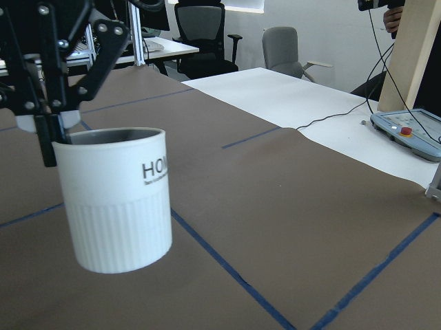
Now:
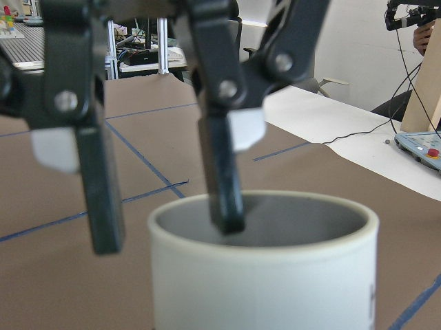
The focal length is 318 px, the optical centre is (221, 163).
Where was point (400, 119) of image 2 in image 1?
[377, 99]
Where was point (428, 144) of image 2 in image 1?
[402, 123]
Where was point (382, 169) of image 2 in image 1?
[356, 150]
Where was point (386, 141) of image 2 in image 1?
[363, 122]
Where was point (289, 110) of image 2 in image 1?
[267, 96]
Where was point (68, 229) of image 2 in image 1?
[31, 225]
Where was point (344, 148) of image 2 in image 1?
[319, 131]
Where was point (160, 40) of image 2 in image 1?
[134, 31]
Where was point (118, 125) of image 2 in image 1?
[90, 119]
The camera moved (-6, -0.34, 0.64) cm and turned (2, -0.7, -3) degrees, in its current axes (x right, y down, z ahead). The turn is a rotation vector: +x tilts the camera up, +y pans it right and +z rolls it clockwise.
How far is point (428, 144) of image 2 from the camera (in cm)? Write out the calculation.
Same point in image 1: (402, 123)
Lens distortion: small
Without the rotation = (402, 123) rotated by (-2, 0.7, 3) degrees = (408, 144)
Shift in x = 408 − 428 = -20 px
Pixels from centre = 408 − 221 = 187 px
Depth = (focal length × move right − pixels from centre × move ahead) ÷ shift = (318 × (-6) − 187 × 0.64) ÷ (-20) = (-1908 − 119.68) ÷ (-20) = -2027.68 ÷ (-20) = 101.4 cm
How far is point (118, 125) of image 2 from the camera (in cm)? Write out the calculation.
Same point in image 1: (90, 119)
Lens distortion: small
Without the rotation = (90, 119) rotated by (-2, 0.7, 3) degrees = (97, 124)
Shift in x = 97 − 118 = -21 px
Pixels from centre = 97 − 221 = -124 px
Depth = (focal length × move right − pixels from centre × move ahead) ÷ shift = (318 × (-6) − (-124) × 0.64) ÷ (-21) = (-1908 − (-79.36)) ÷ (-21) = -1828.64 ÷ (-21) = 87.1 cm
